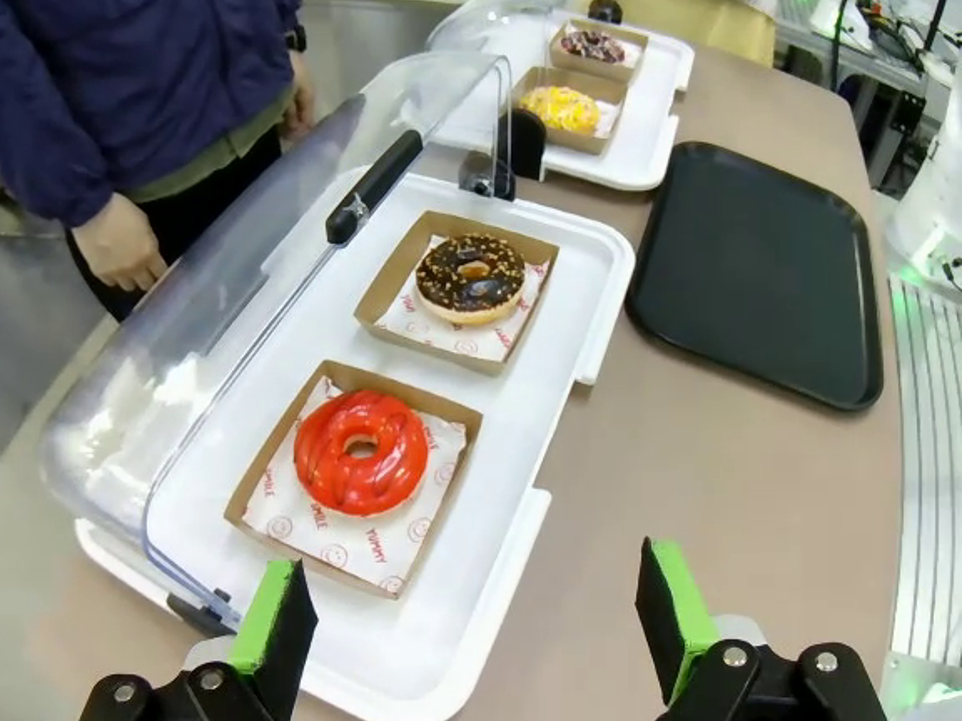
[request] From the camera's point of view, which is nearer: the black tray or the red-glazed donut?
[reply] the red-glazed donut
